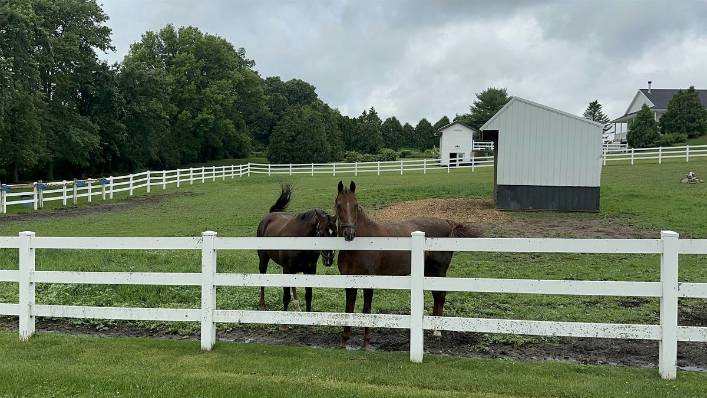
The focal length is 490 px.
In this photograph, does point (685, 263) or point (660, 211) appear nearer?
point (685, 263)

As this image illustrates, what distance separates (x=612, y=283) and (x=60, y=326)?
20.7ft

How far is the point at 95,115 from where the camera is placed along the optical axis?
39156mm

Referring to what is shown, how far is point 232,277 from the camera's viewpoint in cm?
508

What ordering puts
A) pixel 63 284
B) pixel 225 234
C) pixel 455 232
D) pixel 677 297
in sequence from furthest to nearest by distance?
1. pixel 225 234
2. pixel 63 284
3. pixel 455 232
4. pixel 677 297

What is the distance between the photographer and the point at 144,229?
48.7 feet

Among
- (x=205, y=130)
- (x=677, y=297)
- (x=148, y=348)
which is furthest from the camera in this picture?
(x=205, y=130)

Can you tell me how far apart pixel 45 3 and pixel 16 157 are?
11199 millimetres

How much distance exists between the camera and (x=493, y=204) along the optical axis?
17297 mm

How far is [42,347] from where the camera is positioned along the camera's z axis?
16.8ft

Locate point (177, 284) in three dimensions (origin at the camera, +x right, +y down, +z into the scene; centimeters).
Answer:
(-182, 88, 509)

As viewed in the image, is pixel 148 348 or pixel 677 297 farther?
pixel 148 348

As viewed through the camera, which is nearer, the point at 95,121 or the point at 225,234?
the point at 225,234

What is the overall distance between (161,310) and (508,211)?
509 inches

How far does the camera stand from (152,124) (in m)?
42.3

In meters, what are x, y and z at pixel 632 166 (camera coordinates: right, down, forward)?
(16.06, -1.87, 28.48)

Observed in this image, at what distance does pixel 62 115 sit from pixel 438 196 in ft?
97.6

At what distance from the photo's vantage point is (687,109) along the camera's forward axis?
144 feet

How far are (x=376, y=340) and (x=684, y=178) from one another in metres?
20.4

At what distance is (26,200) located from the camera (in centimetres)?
2138

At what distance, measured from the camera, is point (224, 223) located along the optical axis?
49.4ft

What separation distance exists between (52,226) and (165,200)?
8208mm

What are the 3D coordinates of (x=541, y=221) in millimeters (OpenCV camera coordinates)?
(5435, 665, 14328)
